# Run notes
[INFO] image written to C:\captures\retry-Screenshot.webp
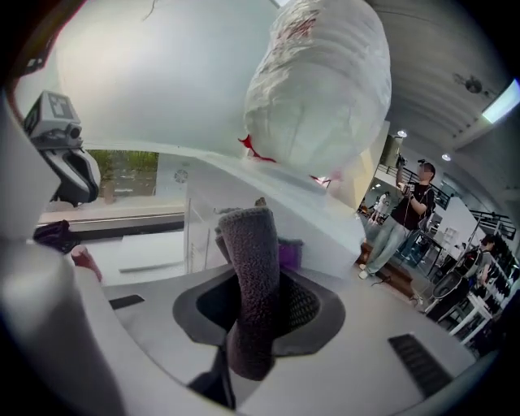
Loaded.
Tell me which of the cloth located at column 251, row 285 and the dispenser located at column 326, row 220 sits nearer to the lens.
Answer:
the cloth
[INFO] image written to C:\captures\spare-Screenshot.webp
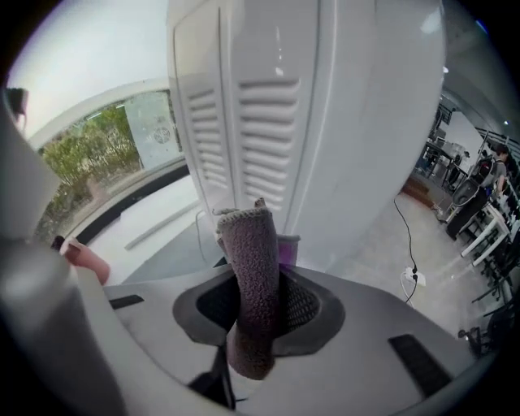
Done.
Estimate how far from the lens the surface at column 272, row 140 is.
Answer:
3.9 in
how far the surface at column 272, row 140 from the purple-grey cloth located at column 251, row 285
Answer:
4.5 in
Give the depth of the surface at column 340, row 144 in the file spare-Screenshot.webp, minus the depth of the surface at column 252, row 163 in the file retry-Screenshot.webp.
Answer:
-5.0 in
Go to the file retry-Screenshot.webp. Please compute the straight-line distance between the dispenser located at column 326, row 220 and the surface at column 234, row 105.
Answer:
30.8 in
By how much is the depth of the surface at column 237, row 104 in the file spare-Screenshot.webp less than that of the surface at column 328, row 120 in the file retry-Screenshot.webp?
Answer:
1.1 in
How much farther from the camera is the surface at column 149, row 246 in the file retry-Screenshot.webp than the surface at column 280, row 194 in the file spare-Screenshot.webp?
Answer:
11.3 in
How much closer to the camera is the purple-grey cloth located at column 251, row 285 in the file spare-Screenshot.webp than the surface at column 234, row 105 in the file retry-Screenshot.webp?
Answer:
20.0 in
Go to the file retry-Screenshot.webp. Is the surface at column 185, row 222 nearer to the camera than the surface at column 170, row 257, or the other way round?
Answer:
the surface at column 185, row 222
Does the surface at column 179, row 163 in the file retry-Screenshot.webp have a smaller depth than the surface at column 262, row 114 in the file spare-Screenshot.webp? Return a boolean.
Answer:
false
